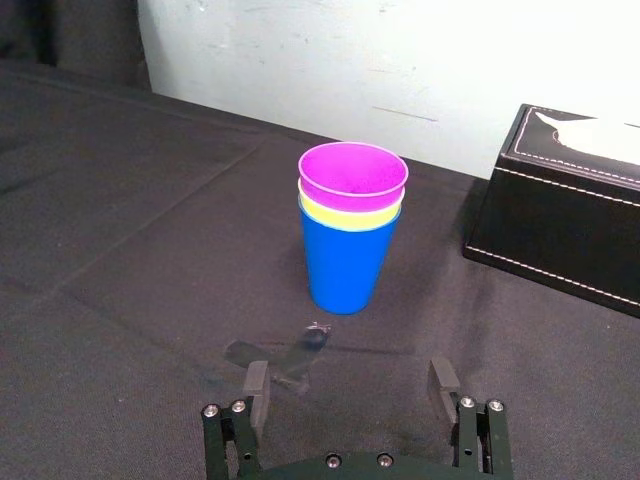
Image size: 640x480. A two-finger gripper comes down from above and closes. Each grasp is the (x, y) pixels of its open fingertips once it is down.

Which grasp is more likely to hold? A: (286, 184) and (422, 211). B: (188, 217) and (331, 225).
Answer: A

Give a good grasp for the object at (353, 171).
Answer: [[281, 200], [416, 214]]

